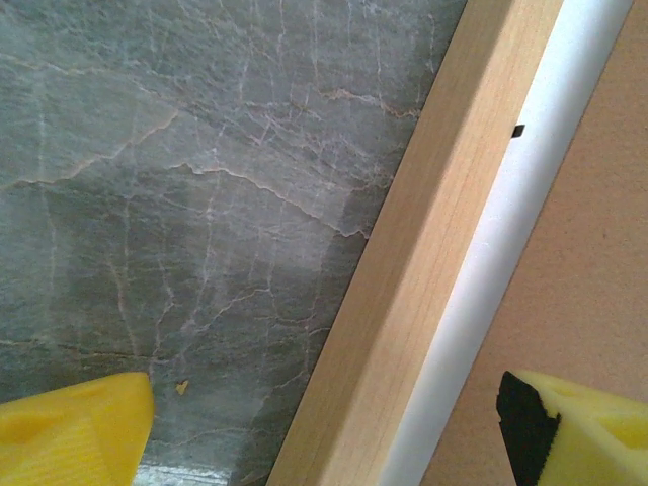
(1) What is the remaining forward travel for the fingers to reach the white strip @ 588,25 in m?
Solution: about 0.122 meters
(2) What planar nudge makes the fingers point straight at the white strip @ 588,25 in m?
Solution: 0.110 meters right, then 0.082 meters up
